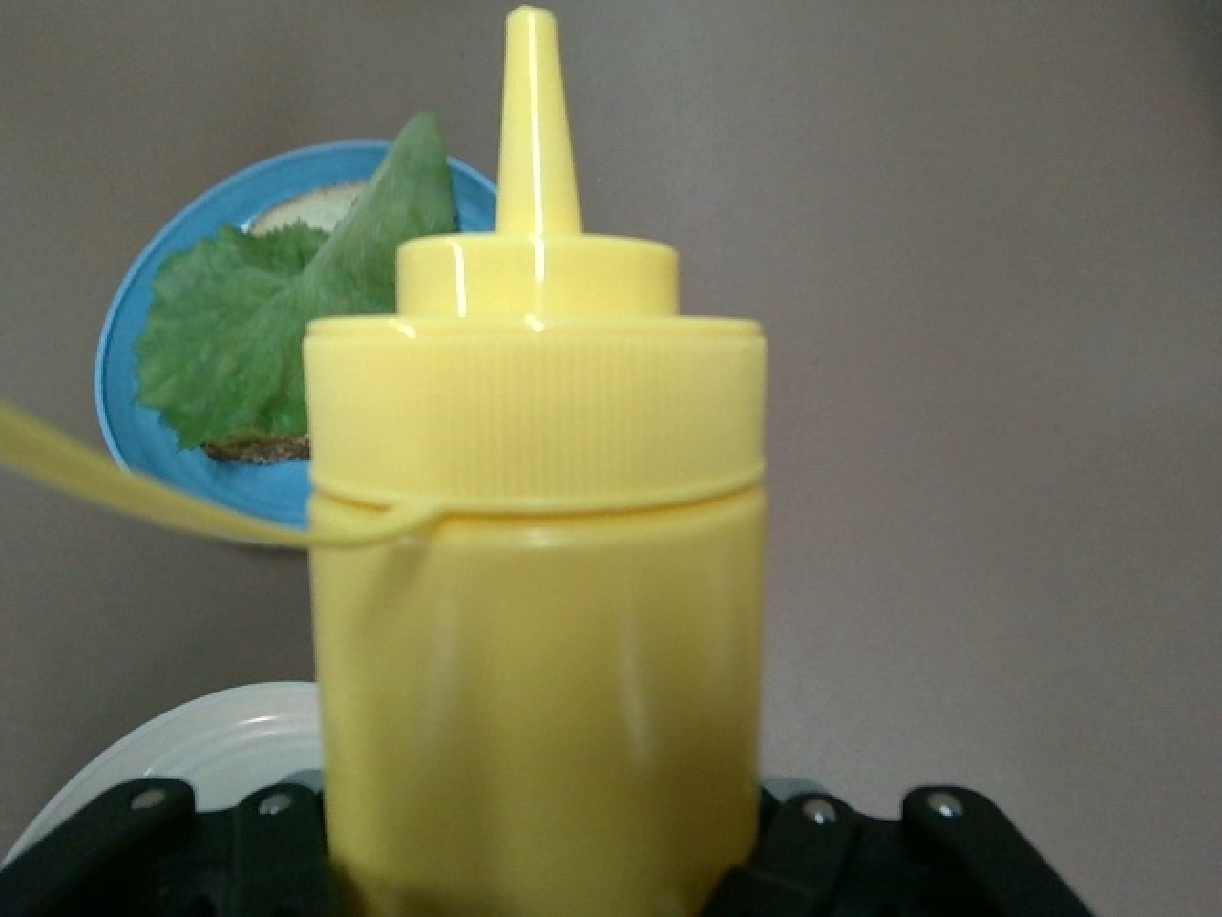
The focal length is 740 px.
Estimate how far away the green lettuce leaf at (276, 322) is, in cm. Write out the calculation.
True size ≈ 15.2 cm
Edge pixels: (141, 400), (456, 221)
Size in pixels = √((456 − 141)² + (400 − 221)²) = 362 px
Distance from the camera = focal length × true size ÷ size in pixels = 740 × 15.2 ÷ 362 = 31.1 cm
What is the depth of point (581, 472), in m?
0.068
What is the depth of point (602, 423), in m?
0.068
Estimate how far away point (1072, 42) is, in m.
0.376
